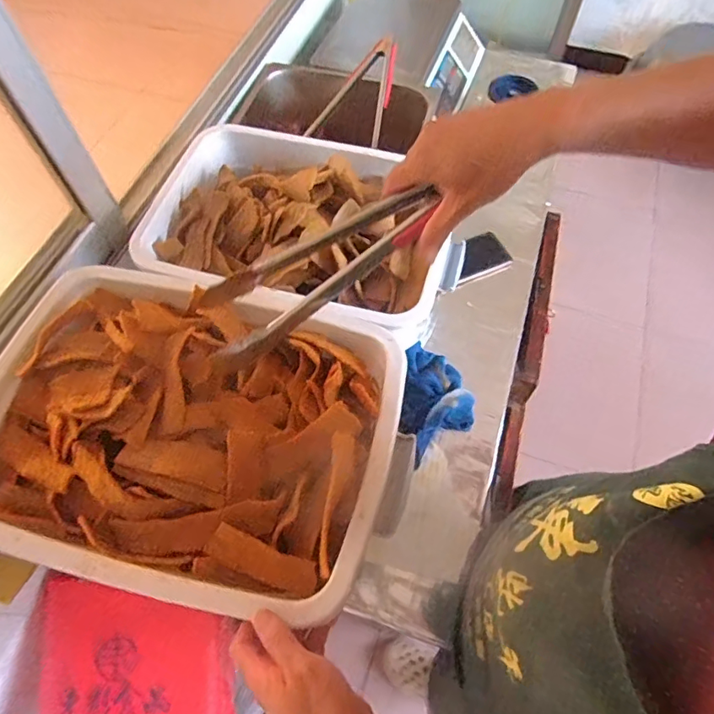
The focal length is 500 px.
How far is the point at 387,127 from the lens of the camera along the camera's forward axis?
90.8cm

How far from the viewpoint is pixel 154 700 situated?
2.290 ft

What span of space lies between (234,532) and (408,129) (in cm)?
74.9

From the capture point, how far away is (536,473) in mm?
1480

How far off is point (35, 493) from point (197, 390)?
191 mm

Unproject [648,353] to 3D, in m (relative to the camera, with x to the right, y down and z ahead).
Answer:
(0.900, -0.012, 1.557)

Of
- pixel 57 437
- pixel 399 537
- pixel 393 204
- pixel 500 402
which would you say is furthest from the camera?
pixel 500 402

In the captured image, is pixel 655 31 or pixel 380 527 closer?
pixel 380 527

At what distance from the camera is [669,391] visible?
5.157 ft

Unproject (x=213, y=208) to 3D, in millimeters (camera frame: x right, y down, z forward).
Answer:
(-191, -199, 674)

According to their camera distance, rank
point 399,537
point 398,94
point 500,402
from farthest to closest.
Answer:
point 398,94 > point 500,402 > point 399,537

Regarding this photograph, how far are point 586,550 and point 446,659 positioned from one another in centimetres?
33.9

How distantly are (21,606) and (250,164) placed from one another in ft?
2.304

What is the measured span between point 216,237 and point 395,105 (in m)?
0.443

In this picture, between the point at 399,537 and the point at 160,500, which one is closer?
the point at 160,500

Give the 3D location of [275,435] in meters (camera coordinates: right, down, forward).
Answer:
(-0.079, 0.076, 0.490)

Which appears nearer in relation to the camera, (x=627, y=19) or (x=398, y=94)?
(x=398, y=94)

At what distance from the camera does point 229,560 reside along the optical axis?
466mm

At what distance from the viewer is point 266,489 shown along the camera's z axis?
0.474 metres

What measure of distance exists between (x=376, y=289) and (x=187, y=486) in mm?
329

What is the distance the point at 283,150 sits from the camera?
0.731 metres

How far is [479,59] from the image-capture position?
108.6cm

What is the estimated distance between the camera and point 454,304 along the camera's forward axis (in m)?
0.832
